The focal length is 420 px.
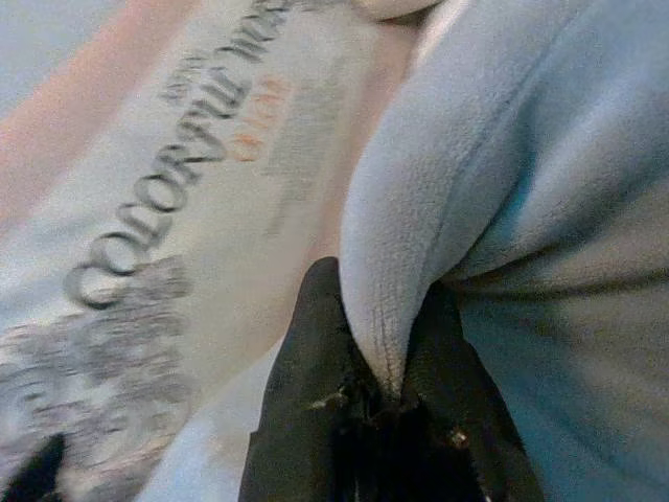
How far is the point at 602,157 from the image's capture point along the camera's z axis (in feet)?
0.22

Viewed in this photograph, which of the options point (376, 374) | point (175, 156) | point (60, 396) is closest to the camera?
point (376, 374)

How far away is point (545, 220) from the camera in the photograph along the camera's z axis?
2.84 inches

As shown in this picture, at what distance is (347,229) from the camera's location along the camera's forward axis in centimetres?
7.1

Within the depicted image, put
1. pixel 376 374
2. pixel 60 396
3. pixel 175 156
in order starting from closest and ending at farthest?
pixel 376 374, pixel 60 396, pixel 175 156

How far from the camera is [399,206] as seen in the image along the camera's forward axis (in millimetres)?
65

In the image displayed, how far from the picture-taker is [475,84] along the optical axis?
6.5 centimetres

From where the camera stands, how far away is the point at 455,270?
79 mm

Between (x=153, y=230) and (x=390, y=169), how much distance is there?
0.52 metres

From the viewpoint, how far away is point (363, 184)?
0.07 metres

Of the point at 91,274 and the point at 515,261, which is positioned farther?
the point at 91,274

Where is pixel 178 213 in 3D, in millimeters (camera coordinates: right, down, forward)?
(-205, -42, 551)

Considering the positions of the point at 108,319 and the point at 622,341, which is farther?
the point at 108,319

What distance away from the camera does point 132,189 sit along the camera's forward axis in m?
0.54

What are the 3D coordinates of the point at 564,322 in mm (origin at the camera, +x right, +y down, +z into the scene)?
(48, 16, 88)

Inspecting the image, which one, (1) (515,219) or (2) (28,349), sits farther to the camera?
(2) (28,349)

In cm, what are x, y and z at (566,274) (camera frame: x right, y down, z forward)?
(4.4, 0.5, 8.0)

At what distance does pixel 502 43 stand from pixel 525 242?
33mm

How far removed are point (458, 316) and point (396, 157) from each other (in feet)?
0.09

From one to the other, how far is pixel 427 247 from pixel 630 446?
64 millimetres

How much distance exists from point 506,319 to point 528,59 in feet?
0.17

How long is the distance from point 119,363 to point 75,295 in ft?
0.30

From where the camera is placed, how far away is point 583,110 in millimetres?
67
